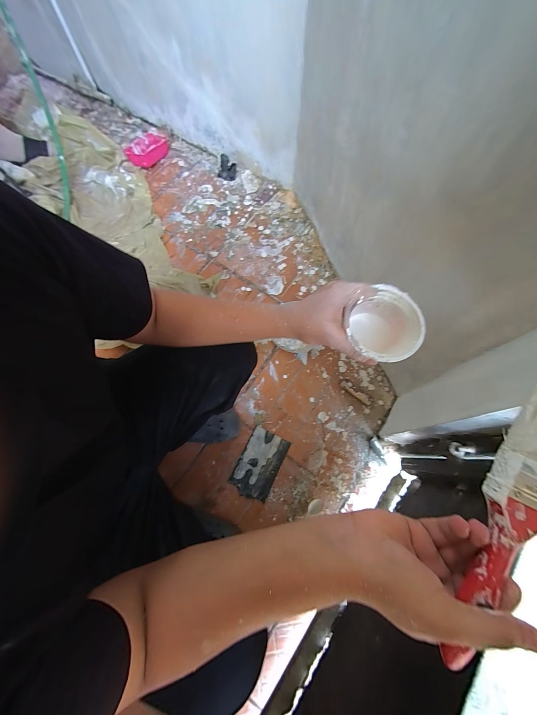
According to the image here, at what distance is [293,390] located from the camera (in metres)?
0.80

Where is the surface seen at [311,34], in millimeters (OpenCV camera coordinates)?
(111, -833, 666)

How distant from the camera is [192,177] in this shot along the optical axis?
1.12m

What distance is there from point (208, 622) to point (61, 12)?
1923mm

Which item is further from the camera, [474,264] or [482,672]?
[474,264]

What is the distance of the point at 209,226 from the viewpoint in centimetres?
102.4

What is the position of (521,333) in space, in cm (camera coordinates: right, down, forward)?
(35.9, -3.4, 36.8)

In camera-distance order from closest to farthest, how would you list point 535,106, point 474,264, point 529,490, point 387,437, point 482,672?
point 529,490, point 482,672, point 535,106, point 474,264, point 387,437

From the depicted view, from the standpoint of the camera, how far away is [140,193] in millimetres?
1079

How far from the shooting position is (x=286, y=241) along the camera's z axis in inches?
39.27

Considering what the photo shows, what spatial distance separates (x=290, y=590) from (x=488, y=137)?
0.57 m

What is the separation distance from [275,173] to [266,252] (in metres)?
0.35

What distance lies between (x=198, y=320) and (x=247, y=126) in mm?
1004

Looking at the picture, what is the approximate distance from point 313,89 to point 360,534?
1080 mm

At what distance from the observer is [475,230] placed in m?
0.40

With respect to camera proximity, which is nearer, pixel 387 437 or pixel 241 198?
pixel 387 437

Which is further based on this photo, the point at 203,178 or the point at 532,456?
the point at 203,178

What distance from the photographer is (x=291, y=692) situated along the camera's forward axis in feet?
1.72

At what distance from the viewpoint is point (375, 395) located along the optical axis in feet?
2.58

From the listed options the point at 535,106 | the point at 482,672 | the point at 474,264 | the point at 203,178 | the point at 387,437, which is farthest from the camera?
the point at 203,178

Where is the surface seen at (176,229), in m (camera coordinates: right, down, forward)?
(-0.365, -0.506, 1.023)

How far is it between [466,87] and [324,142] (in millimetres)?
474

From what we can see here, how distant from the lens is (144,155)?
1.11 meters
